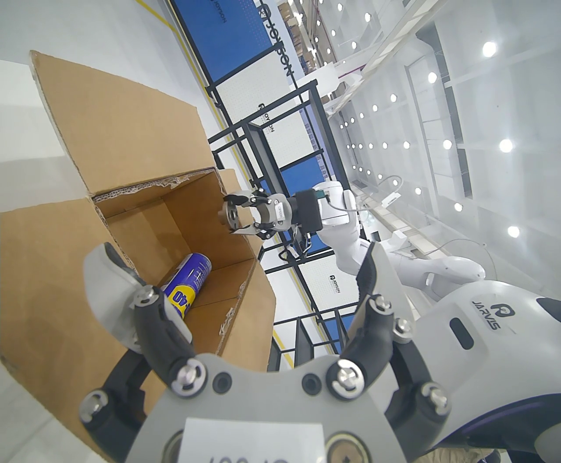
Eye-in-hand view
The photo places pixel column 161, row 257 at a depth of 42.3 centimetres.
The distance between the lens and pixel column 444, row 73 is 350.2 centimetres.
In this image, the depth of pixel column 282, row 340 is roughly 246.0 centimetres.
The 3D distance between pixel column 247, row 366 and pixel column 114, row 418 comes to 28.3 centimetres.
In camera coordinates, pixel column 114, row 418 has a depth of 6.1 centimetres.
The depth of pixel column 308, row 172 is 304.7 centimetres.
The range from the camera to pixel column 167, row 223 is 47.2 centimetres.
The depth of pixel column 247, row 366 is 30.8 centimetres.
